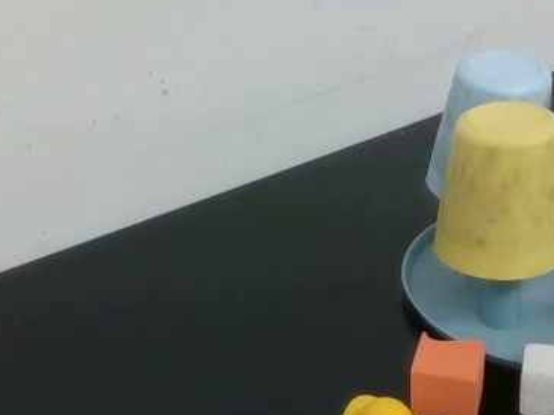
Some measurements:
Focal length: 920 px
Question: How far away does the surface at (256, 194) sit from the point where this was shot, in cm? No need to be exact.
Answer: Looks like 82 cm.

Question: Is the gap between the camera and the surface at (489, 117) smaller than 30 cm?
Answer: no

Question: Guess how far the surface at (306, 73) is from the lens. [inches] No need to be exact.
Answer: 32 in, roughly.

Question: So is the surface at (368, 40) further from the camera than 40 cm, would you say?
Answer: yes

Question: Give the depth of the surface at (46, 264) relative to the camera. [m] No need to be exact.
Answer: Its depth is about 0.73 m.

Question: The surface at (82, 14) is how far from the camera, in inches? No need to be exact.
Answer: Roughly 26 in.

